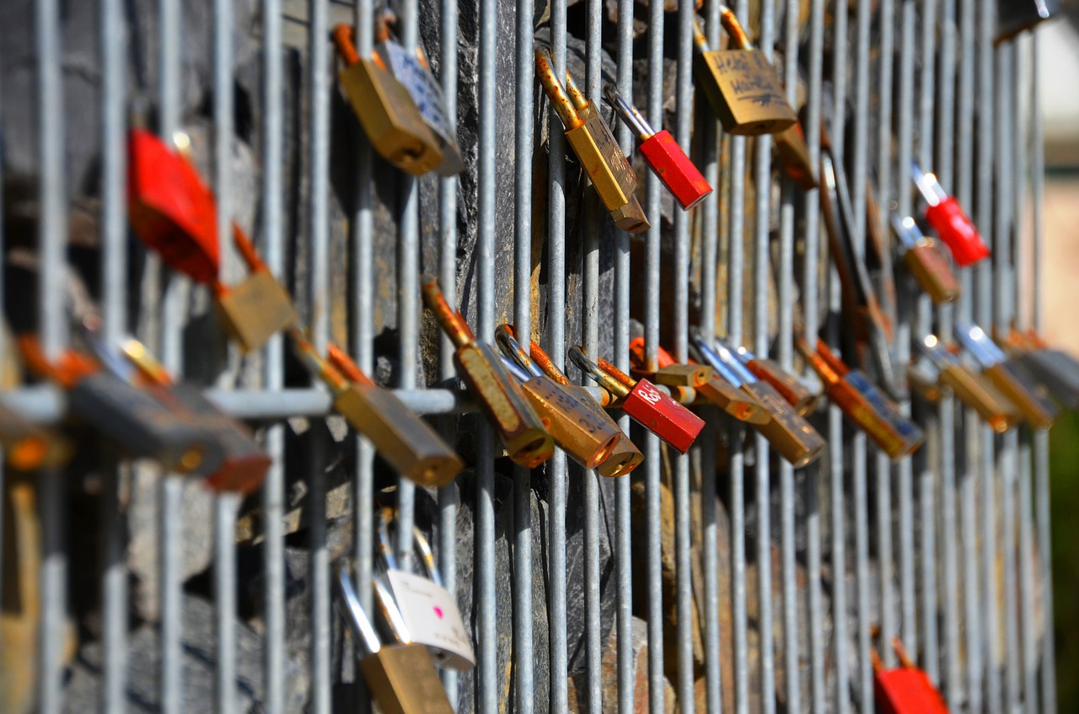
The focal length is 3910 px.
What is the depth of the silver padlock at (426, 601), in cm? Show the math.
Edges: (384, 513), (452, 668)
Physical size ≈ 5.7 cm
Size in the image = √((452 − 384)² + (668 − 513)²) = 169 px
Distance = focal length × physical size / size in the image = 3910 × 5.7 / 169 = 131.9 cm
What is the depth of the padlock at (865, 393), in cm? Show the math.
Edges: (794, 337), (914, 452)
Physical size ≈ 6.5 cm
Size in the image = √((914 − 794)² + (452 − 337)²) = 166 px
Distance = focal length × physical size / size in the image = 3910 × 6.5 / 166 = 153.1 cm
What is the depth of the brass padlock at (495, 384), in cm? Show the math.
Edges: (428, 278), (540, 463)
Physical size ≈ 7.4 cm
Size in the image = √((540 − 428)² + (463 − 278)²) = 216 px
Distance = focal length × physical size / size in the image = 3910 × 7.4 / 216 = 134.0 cm
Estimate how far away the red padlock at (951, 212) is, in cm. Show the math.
Edges: (912, 163), (979, 261)
Physical size ≈ 5.0 cm
Size in the image = √((979 − 912)² + (261 − 163)²) = 119 px
Distance = focal length × physical size / size in the image = 3910 × 5.0 / 119 = 164.3 cm
